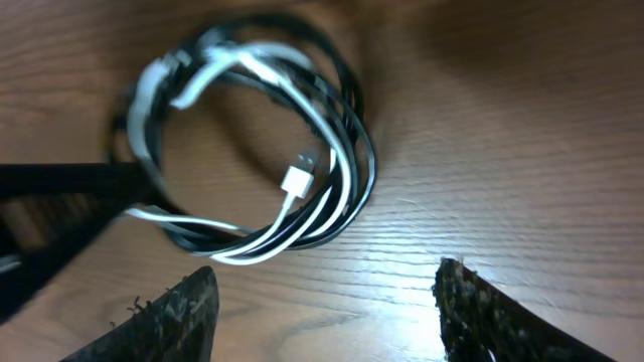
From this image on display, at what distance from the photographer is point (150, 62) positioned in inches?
9.73

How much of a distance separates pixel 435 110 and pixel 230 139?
137mm

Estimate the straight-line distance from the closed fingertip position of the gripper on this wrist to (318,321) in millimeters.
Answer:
152

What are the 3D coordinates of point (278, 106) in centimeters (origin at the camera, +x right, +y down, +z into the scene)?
(-2.6, -4.7, 21.1)

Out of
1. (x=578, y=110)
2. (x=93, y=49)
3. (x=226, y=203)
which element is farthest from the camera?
(x=93, y=49)

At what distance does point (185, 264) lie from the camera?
276 mm

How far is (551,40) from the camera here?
0.15 meters

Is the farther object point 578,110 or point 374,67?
point 374,67

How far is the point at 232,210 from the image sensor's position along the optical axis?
243mm

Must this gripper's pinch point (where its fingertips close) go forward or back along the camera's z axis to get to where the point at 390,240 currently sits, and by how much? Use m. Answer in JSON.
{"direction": "forward", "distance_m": 0.104}

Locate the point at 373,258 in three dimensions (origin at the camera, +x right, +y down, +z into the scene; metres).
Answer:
(0.034, 0.050, 0.206)

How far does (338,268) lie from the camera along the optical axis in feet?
0.71

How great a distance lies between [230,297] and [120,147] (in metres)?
0.16

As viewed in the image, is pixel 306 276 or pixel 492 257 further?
pixel 306 276

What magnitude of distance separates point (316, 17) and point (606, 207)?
17.9 centimetres

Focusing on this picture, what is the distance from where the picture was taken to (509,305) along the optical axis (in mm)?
67

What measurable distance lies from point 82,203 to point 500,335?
0.526 feet

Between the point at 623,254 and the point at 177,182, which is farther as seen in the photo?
the point at 177,182

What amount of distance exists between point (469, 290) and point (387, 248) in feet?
0.42

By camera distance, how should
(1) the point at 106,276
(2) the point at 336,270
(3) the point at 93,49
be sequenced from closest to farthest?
(2) the point at 336,270, (3) the point at 93,49, (1) the point at 106,276

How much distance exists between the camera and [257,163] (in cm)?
22.6

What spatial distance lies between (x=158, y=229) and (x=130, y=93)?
4.56 inches

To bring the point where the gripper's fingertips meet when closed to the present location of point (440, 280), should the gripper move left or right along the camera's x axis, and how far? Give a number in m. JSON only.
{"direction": "right", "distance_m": 0.035}

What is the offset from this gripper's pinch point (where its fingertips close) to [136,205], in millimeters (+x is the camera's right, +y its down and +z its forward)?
(-88, -22, 63)

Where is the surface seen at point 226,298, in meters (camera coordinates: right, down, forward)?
(-0.075, 0.096, 0.264)

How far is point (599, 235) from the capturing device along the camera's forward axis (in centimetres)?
15.6

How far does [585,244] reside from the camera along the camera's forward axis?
0.16 metres
